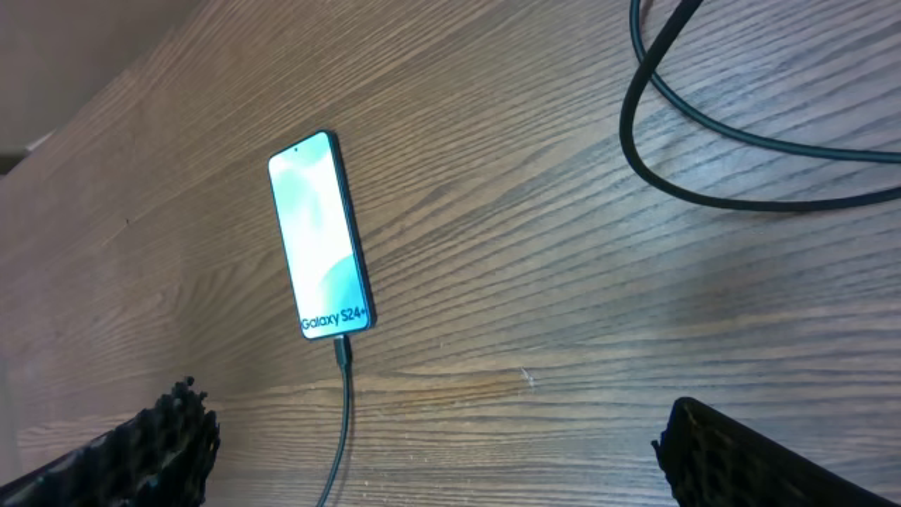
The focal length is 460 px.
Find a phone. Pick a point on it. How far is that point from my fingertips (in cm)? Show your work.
Where the fingertips would meet: pixel (445, 419), depth: about 9.5 cm
Phone: pixel (314, 210), depth: about 36.4 cm
Ahead = object depth - fingertip depth = 36.4 - 9.5 = 26.9 cm
Right of the fingertips: about -10.5 cm
Down from the fingertips: about -6.7 cm
Straight-line distance = sqrt(ahead^2 + right^2 + down^2) = sqrt(26.9^2 + (-10.5)^2 + (-6.7)^2) = 29.6 cm
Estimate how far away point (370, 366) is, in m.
0.354
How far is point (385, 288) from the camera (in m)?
0.344
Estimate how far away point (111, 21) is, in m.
0.452
